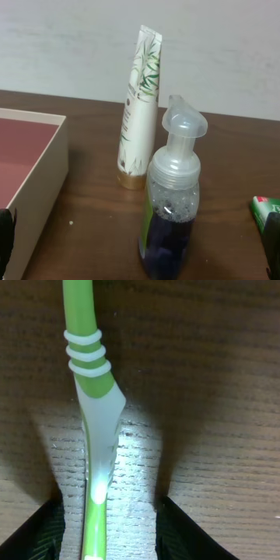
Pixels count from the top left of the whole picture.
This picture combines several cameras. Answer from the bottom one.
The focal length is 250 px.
Prompt: By how much, and which way, is the green toothbrush at 89,381 off to the side of the gripper? Use a full sentence.
Response: The left/right displacement of the green toothbrush at 89,381 relative to the tool tip is 0.002 meters left.

Prompt: Wrist camera view: which way, up or down, to aim the gripper at the green toothbrush at 89,381? Use a full sentence.
Response: Seen from the hand camera, aiming at the green toothbrush at 89,381 calls for a shift up.

